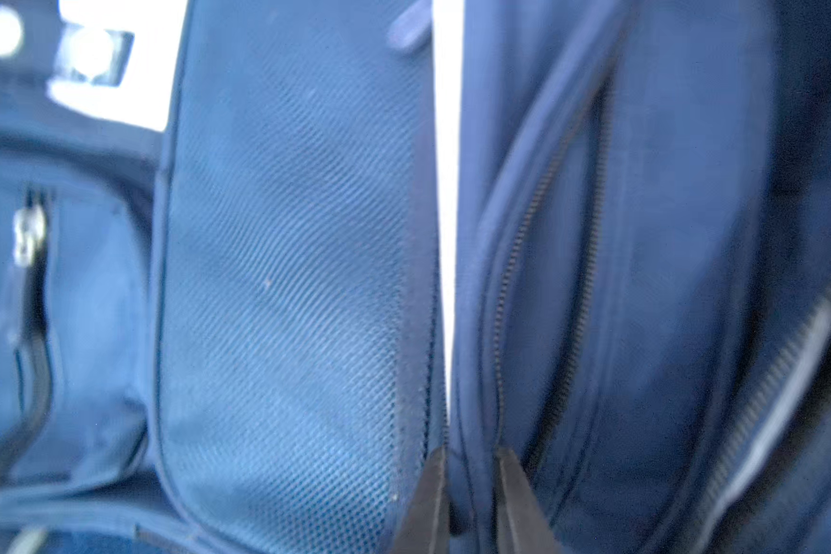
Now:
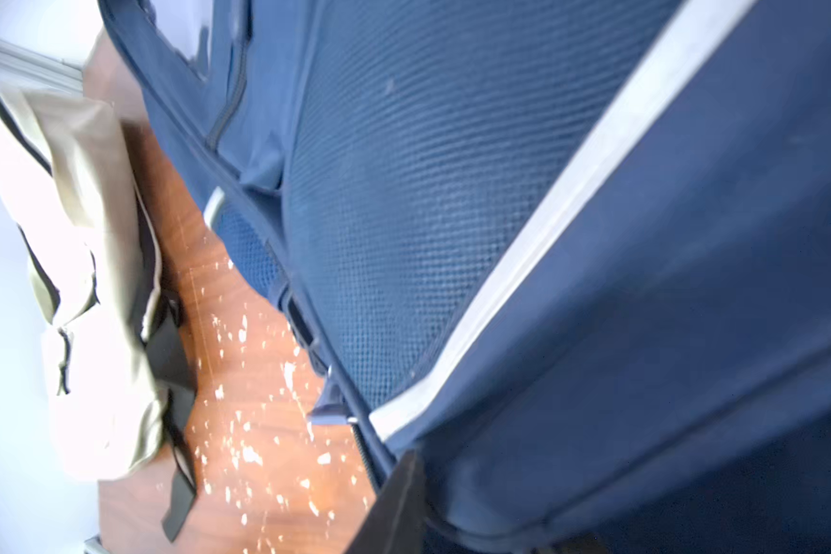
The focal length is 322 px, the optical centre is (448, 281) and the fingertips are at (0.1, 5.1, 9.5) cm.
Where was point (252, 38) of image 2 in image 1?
[48, 324]
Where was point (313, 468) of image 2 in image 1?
out of view
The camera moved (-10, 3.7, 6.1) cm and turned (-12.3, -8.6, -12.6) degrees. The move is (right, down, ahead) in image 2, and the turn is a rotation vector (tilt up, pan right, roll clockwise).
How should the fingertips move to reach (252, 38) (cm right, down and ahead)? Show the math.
Same point in image 1: (48, 324)
Lens distortion: small, but non-square pixels can throw off triangulation
Depth ≈ 15.6 cm
Right of the camera ≈ -9.6 cm
Down from the camera ≈ -11.1 cm
Offset = (right, down, depth) − fingertips = (-9.6, -11.1, 15.6) − (0.1, 5.1, 9.5) = (-9.7, -16.2, 6.1) cm
Is that point where the fingertips would close? no
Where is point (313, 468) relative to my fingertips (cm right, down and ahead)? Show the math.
Same point in image 1: out of view, so can't triangulate
Depth ≈ 24.0 cm
Right of the camera ≈ -10.1 cm
Down from the camera ≈ 13.0 cm
Offset = (right, down, depth) − fingertips = (-10.1, 13.0, 24.0) − (0.1, 5.1, 9.5) = (-10.2, 7.9, 14.5) cm
Is that point where the fingertips would close? no
